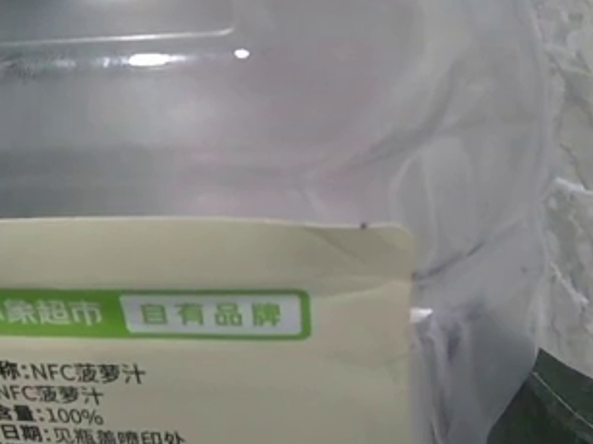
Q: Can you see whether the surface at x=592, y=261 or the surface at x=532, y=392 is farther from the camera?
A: surface at x=592, y=261
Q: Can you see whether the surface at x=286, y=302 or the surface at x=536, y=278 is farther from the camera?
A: surface at x=536, y=278
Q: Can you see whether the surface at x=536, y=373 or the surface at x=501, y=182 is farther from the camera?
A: surface at x=501, y=182
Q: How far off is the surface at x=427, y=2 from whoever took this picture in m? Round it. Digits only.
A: 0.29
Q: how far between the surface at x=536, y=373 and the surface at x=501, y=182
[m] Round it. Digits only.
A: 0.19
